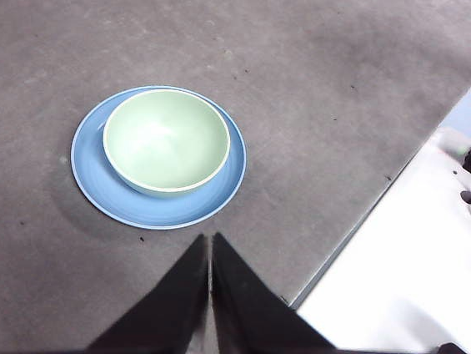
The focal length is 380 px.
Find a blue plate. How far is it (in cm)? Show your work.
Location: (138, 209)
Edge pixels: (71, 157), (245, 157)
Span in the image = 245 − 71 = 174 px
True span ≈ 20.2 cm
Distance from the camera = focal length × true span / span in the image = 380 × 20.2 / 174 = 44.1 cm
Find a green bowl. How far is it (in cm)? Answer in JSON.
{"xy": [166, 139], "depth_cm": 47.8}
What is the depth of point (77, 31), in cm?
57.0
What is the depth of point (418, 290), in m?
0.405
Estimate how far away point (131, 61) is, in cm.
55.0
